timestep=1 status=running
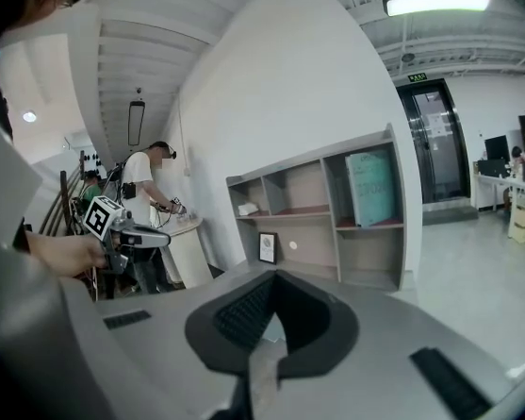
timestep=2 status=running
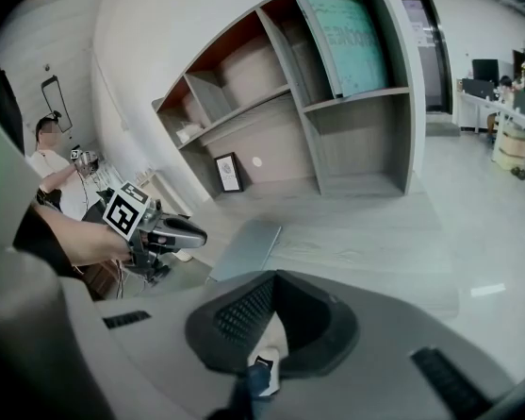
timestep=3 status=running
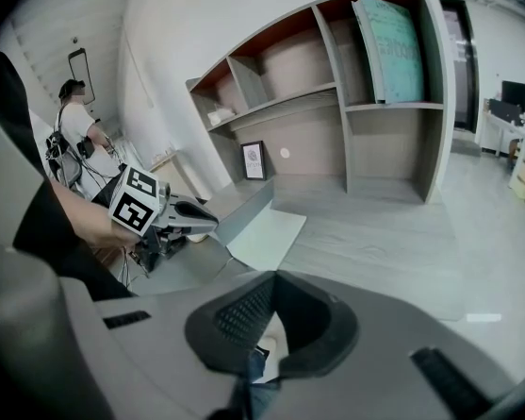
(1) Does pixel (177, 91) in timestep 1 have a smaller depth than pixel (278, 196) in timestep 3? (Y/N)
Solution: N
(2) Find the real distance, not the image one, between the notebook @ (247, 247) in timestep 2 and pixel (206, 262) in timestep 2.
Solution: Roughly 0.161m
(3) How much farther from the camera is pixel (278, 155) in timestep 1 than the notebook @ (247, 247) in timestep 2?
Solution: 0.310m
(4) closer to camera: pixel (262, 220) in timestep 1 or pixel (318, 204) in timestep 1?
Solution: Pixel (318, 204) in timestep 1
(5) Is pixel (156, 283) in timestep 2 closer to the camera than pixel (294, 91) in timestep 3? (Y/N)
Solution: N
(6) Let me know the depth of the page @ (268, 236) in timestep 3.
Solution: Roughly 0.429m
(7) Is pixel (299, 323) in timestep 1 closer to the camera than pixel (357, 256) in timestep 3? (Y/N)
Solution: Y
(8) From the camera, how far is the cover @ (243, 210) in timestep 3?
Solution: Roughly 0.350m
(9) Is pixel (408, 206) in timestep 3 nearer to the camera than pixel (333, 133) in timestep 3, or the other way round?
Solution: Pixel (408, 206) in timestep 3
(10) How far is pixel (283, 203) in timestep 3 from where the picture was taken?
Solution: Roughly 0.534m
